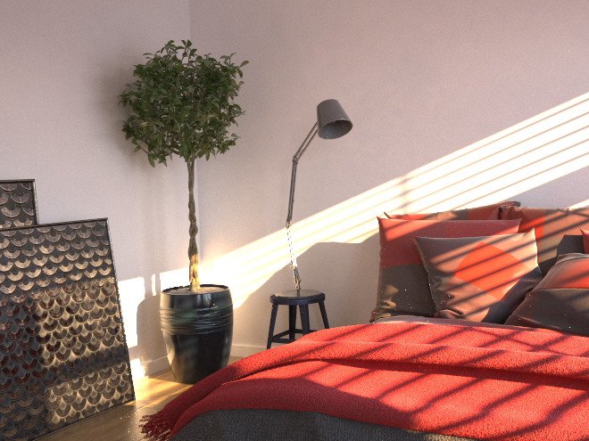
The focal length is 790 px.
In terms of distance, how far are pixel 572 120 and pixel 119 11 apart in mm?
2686

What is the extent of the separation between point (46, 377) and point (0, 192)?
93cm

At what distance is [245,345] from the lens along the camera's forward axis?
5316 millimetres

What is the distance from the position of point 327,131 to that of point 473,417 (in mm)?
2295

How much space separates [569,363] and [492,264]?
1.38 meters

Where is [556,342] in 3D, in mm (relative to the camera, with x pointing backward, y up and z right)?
(-2676, -420, 900)

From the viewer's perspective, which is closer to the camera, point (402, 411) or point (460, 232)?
point (402, 411)

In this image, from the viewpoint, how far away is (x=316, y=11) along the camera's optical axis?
488 cm

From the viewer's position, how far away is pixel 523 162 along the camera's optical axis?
432 cm

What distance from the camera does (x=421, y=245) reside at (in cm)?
385

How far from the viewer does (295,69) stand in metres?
4.98

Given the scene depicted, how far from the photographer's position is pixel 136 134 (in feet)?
15.8

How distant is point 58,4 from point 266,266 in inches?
79.7

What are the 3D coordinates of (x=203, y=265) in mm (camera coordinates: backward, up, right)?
(-5436, -306, -618)

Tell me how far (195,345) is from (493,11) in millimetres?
2534

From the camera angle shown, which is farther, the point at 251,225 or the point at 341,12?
the point at 251,225

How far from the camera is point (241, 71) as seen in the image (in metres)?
4.69

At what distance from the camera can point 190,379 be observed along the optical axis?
4669 mm

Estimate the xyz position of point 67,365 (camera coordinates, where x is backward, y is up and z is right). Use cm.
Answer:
(-404, -73, -114)

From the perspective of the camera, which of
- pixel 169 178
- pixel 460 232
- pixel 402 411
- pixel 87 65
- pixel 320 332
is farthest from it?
pixel 169 178

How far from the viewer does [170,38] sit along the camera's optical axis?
5.17m

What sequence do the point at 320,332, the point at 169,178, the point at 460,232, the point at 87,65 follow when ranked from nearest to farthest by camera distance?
the point at 320,332
the point at 460,232
the point at 87,65
the point at 169,178

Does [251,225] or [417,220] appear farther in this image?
[251,225]
